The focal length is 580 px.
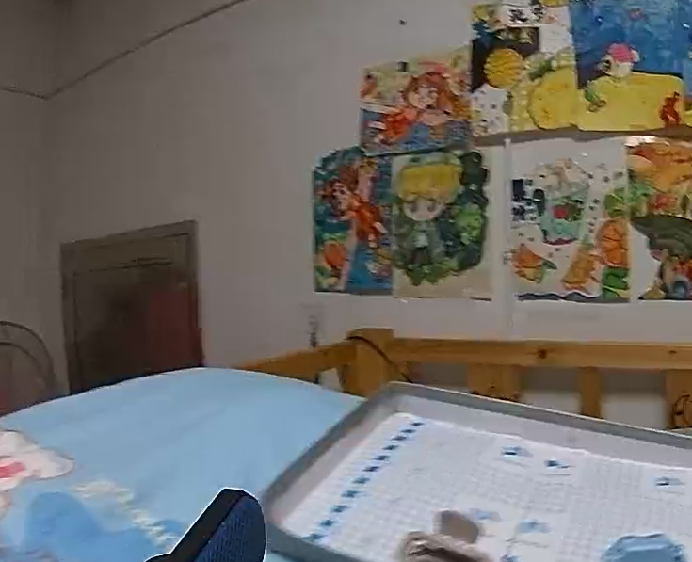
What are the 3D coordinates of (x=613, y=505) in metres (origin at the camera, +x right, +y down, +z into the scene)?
(0.212, 0.185, 0.412)

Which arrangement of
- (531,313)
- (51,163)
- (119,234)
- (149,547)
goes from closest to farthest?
(149,547), (531,313), (119,234), (51,163)

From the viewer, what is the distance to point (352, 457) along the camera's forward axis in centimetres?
52.5

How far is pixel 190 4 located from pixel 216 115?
1.665ft

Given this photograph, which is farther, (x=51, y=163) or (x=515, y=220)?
(x=51, y=163)

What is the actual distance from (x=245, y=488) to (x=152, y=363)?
1666 millimetres

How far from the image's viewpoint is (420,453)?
20.34 inches

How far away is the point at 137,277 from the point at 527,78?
1.481 meters

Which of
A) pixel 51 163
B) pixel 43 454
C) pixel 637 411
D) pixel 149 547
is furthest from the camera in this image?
pixel 51 163

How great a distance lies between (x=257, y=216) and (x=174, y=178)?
421 mm

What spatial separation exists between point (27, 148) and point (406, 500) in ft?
8.646

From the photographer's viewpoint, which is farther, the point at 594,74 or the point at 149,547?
the point at 594,74

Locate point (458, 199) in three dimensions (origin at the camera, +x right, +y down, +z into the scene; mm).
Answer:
(262, -195, 1349)

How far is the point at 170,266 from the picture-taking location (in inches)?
75.83

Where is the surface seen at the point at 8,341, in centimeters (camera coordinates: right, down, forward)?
(-143.2, 20.4, 212.0)

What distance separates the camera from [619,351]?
1.115 m

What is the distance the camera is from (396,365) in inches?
54.46

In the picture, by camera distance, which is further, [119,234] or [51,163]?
[51,163]

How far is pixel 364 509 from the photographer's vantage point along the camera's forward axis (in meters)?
0.448

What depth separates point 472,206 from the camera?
4.372 feet

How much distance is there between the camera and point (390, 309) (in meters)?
1.458

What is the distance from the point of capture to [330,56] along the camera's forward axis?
155.1cm

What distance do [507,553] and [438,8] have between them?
134.8 centimetres
